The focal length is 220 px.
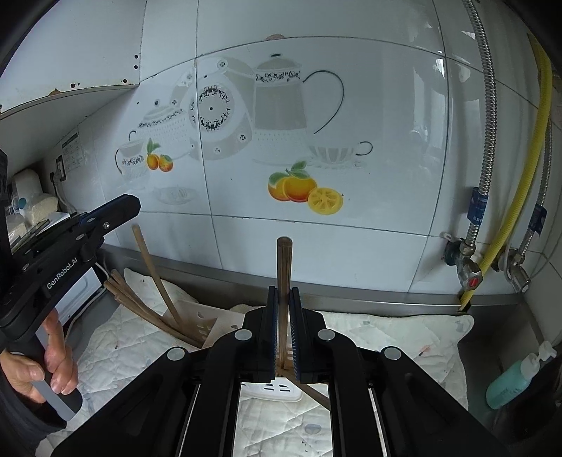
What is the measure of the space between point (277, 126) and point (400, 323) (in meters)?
0.343

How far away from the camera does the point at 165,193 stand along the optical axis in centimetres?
33.6

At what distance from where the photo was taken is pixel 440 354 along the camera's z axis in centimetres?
28.6

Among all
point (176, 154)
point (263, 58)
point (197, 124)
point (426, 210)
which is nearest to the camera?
point (263, 58)

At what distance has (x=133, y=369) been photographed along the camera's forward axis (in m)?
0.287

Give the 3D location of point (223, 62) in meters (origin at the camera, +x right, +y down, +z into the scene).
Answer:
(-0.074, -0.231, 0.206)

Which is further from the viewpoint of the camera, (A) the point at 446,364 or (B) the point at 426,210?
(A) the point at 446,364

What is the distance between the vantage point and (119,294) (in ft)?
0.622

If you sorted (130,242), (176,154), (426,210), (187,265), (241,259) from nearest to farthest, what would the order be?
(426,210), (176,154), (241,259), (187,265), (130,242)

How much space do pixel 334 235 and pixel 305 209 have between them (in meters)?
0.054

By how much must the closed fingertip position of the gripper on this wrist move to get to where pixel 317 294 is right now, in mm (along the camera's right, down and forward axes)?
(58, 51, 204)

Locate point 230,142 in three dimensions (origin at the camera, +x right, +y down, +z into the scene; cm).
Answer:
(-6.6, -13.0, 26.4)

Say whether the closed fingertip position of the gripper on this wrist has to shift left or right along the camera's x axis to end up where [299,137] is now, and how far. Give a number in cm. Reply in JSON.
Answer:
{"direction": "right", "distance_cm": 2.2}

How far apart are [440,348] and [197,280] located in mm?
498

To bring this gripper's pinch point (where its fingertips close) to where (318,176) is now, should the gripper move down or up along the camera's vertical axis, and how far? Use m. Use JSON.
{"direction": "up", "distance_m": 0.115}

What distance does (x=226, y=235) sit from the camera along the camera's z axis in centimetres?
34.5

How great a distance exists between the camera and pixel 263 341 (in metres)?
0.076

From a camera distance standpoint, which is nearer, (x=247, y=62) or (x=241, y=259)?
(x=247, y=62)

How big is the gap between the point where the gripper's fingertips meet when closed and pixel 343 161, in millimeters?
189

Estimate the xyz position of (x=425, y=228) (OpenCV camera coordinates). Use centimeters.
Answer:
(20.2, -1.5, 25.1)

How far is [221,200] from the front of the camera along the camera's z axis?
12.37 inches

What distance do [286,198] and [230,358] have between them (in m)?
0.245

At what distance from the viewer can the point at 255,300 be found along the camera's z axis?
37.1cm

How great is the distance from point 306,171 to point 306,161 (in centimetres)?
1.3

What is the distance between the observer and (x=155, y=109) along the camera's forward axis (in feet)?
0.845

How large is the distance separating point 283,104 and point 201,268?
31.5 centimetres

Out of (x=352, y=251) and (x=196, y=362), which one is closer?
(x=196, y=362)
